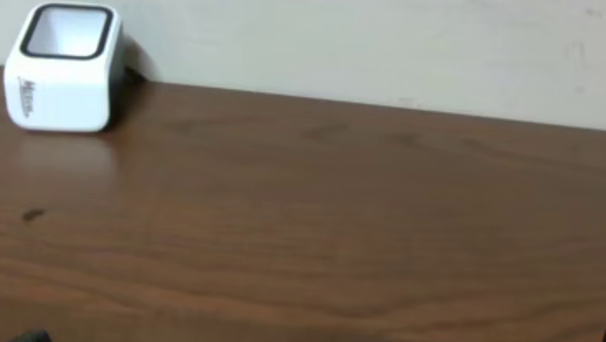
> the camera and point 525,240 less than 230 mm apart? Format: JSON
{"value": false}
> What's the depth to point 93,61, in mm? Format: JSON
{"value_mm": 473}
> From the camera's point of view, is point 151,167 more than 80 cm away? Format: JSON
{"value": false}
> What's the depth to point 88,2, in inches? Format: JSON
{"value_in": 22.6}
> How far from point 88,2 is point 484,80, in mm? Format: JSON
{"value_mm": 435}
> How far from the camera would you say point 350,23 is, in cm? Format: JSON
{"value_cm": 56.7}
